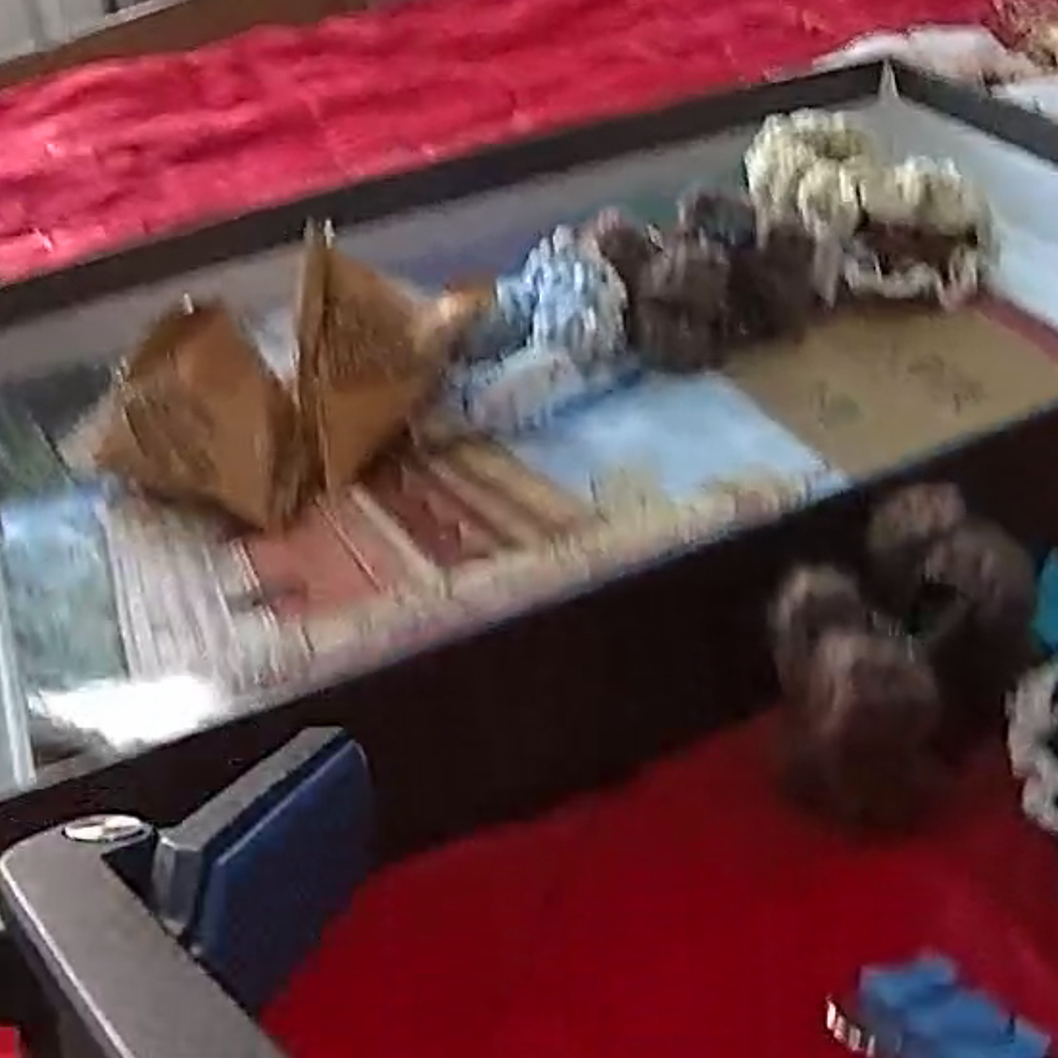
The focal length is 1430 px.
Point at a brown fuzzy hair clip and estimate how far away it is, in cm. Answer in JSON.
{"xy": [895, 669], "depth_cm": 21.2}
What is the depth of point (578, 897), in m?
0.22
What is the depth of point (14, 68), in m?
0.79
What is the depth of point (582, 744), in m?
0.24
